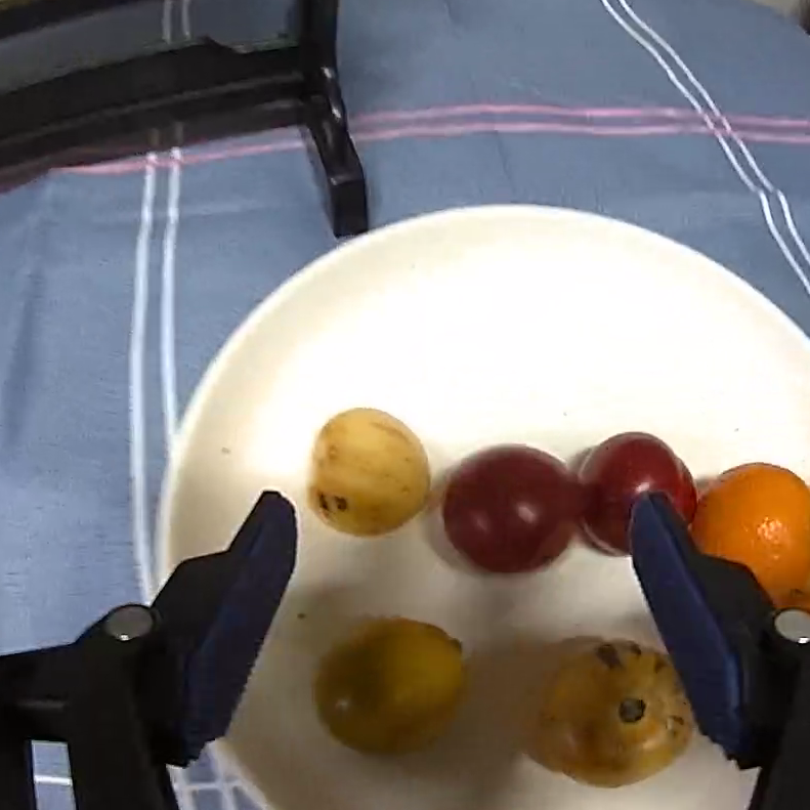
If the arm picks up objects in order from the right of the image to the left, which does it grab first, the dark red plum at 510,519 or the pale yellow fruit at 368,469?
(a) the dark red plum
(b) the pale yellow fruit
(a)

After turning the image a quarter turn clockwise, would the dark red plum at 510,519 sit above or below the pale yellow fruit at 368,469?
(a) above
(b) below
(b)

